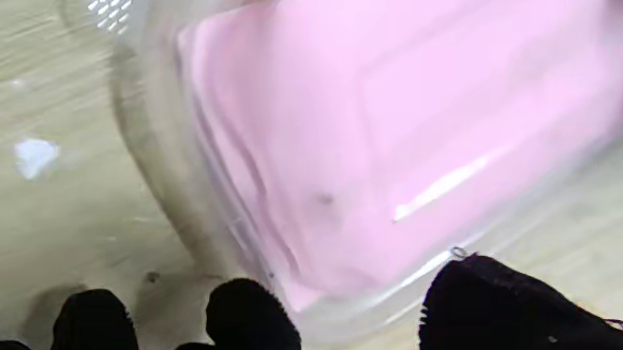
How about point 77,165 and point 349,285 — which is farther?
point 349,285

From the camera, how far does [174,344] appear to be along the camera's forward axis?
0.513ft

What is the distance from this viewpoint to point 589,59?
6.82 inches

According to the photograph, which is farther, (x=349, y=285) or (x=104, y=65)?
(x=349, y=285)

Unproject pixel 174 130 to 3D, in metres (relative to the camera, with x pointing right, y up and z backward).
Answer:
(-0.030, 0.009, -0.126)

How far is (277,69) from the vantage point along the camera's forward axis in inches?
5.14

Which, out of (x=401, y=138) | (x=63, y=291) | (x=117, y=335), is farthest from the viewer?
(x=401, y=138)

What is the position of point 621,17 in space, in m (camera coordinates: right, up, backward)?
(0.082, 0.041, -0.171)

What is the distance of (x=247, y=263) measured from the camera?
0.506 ft

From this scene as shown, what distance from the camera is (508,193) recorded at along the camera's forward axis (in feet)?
0.62

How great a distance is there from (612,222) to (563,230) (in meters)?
0.03

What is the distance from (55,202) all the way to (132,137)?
0.071ft

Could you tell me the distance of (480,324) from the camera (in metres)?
0.09

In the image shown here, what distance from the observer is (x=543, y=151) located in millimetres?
185

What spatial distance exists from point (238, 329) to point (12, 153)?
0.185ft

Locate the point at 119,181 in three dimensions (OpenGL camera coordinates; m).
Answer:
(-0.042, -0.002, -0.126)

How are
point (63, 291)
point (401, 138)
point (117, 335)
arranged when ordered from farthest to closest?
1. point (401, 138)
2. point (63, 291)
3. point (117, 335)

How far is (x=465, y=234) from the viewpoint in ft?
0.62

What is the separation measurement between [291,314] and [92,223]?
0.07 meters

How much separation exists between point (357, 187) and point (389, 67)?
0.03m

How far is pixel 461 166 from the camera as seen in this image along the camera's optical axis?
0.17 m

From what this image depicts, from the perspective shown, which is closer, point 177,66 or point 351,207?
point 177,66

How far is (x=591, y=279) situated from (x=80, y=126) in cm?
20.9
